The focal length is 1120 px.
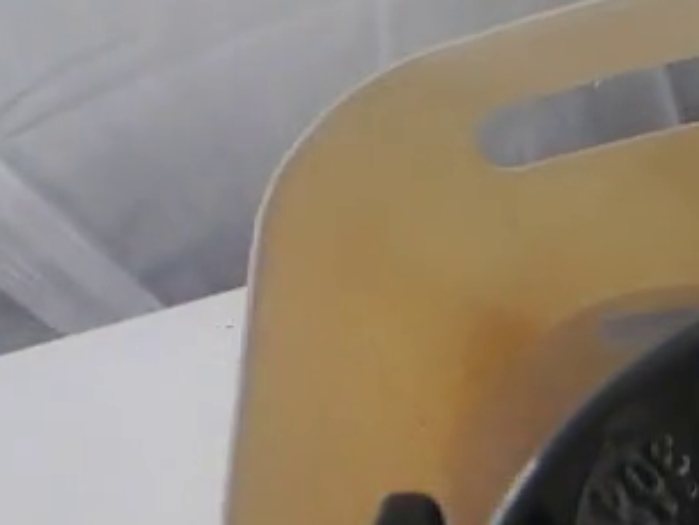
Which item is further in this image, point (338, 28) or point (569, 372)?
point (338, 28)

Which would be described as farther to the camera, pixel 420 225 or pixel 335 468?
pixel 420 225

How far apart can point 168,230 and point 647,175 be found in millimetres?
267

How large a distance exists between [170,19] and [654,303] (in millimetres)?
213

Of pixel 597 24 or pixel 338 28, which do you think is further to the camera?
pixel 338 28

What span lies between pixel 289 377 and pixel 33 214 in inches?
11.21

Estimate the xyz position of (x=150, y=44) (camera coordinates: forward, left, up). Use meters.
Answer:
(0.453, 0.077, 0.085)

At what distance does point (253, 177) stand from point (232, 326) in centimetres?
7.5

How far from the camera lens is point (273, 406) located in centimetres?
26.8

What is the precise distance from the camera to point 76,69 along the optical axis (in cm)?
46.3

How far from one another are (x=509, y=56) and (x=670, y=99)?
19.1 cm

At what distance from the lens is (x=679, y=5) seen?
0.289 meters

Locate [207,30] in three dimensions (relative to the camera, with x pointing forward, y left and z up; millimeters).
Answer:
(449, 55, 90)

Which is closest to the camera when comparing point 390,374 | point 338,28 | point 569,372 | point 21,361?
point 390,374

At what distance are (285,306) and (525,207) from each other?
9.7 cm

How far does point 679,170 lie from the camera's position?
0.333m

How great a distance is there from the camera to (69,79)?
0.467 meters

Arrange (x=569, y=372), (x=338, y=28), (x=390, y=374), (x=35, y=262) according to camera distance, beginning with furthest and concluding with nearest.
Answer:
(x=35, y=262)
(x=338, y=28)
(x=569, y=372)
(x=390, y=374)

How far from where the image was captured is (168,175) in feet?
1.672

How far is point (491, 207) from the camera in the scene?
34.4 centimetres

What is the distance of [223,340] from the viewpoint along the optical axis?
1.546 feet

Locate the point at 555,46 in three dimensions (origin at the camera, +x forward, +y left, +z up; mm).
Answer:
(303, -56, 59)

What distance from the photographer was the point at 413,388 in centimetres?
35.1
